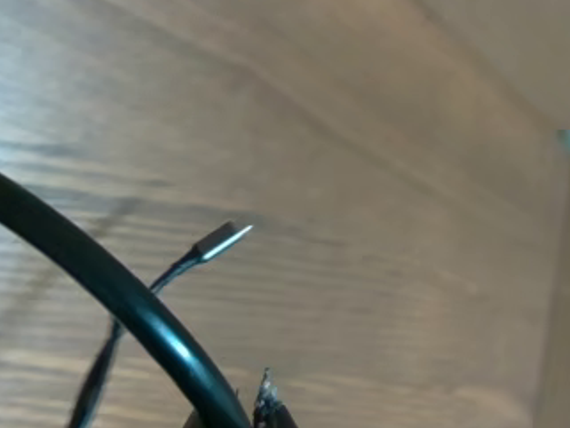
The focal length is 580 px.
Question: For this image, determine the depth of the surface at column 68, row 292. (in mm) Return JSON.
Answer: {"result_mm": 338}

Question: Could you estimate how far the surface at column 15, row 103 is from the camera? (in mm) Return JSON.
Answer: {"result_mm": 311}

Question: Camera distance of the surface at column 148, row 114? (in mm) Return JSON.
Answer: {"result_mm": 372}

Question: How far is the surface at column 57, row 47 from me, looking through this camera? (in mm) Return JSON.
Answer: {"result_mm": 327}

Question: What's the range from the camera to the surface at column 316, row 52? (in mm) Return JSON.
Answer: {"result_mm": 484}

Question: Distance of the surface at column 332, row 164 from the lens? (in mm) Return JSON.
Answer: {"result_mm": 504}

Question: Now find how far the surface at column 15, row 103 is from the surface at column 316, row 52. (in mm) Return JSON.
Answer: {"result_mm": 257}

Question: What distance separates the surface at column 411, row 304 from the camera? (in mm) Return JSON.
Answer: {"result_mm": 603}

